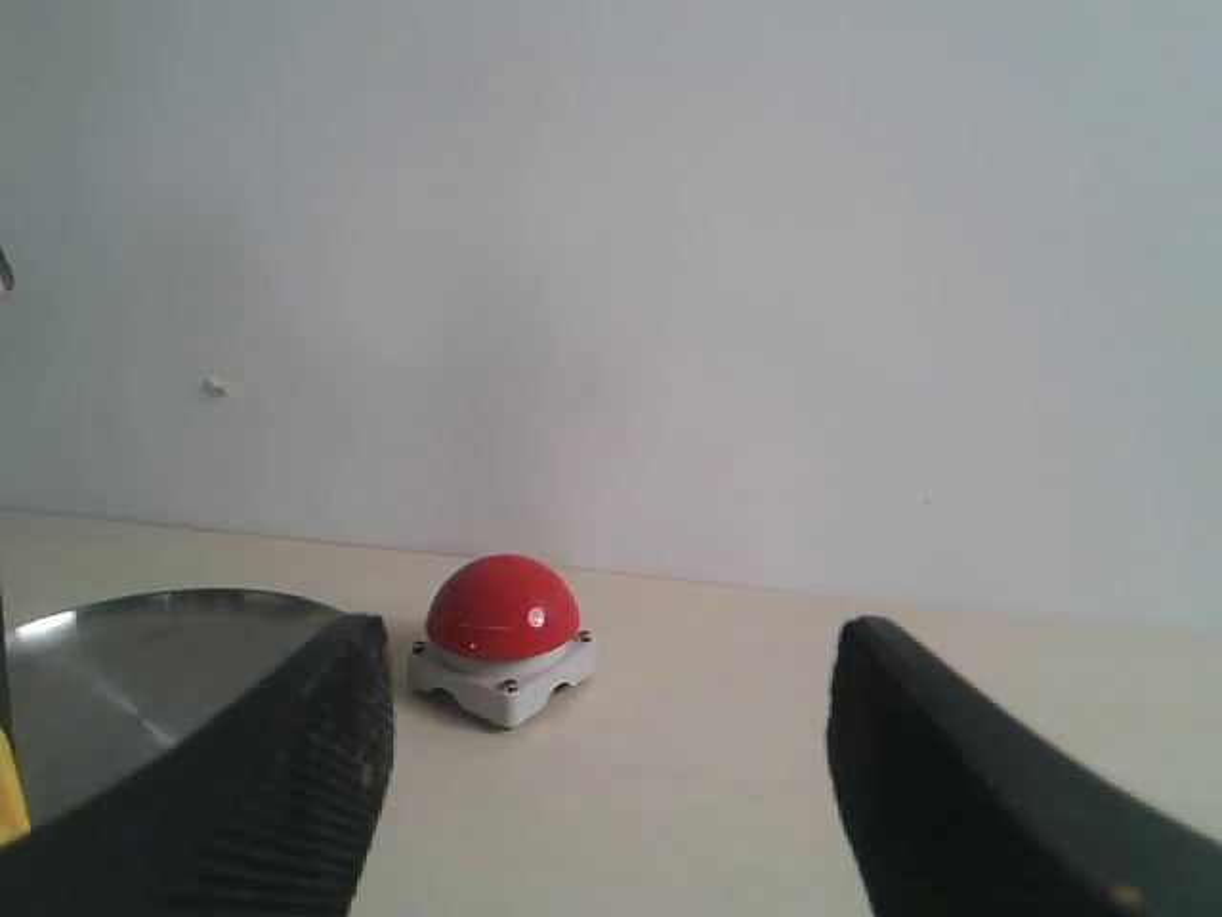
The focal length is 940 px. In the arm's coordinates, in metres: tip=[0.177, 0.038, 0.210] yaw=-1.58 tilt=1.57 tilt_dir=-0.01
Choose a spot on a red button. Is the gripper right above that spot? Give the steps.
Red button: pixel (506, 606)
Spot straight below the gripper: below the image
Gap right in the image ≈ -0.051 m
Gap up in the image ≈ 0.359 m
Image right, in the arm's axes = (cos(yaw), sin(yaw)) = (cos(-1.58), sin(-1.58)) = (-0.009, -1.000)
Image up, in the arm's axes = (-sin(yaw), cos(yaw)) = (1.000, -0.009)
Move = gap right × image right + gap up × image up = -0.051 × (-0.009, -1.000) + 0.359 × (1.000, -0.009) = (0.359, 0.048) m
Target = tip + move = (0.177, 0.038) + (0.359, 0.048) = (0.536, 0.086) m
Length of the move = √(0.359² + 0.048²) = 0.362 m
Lined up (within 0.02 m)? 0.362 ≥ 0.02, so no
